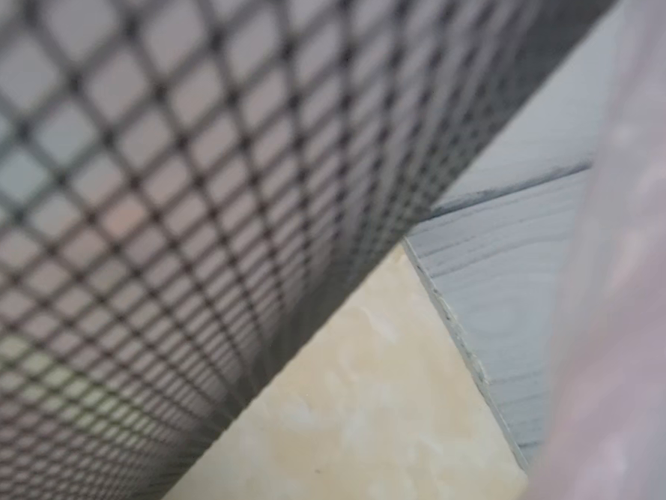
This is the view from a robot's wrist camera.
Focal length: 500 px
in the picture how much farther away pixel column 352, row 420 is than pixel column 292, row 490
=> 3.9 centimeters
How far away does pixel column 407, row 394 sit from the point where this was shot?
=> 27.7 centimeters
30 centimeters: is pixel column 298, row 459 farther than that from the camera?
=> no
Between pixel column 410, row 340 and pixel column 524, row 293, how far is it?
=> 11.7 centimeters
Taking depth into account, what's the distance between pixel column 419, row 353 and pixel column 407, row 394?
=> 3.1 centimeters
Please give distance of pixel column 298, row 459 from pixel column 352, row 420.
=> 3.8 centimeters
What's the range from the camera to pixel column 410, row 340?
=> 30.6 centimeters
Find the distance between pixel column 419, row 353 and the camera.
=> 30.2 centimeters
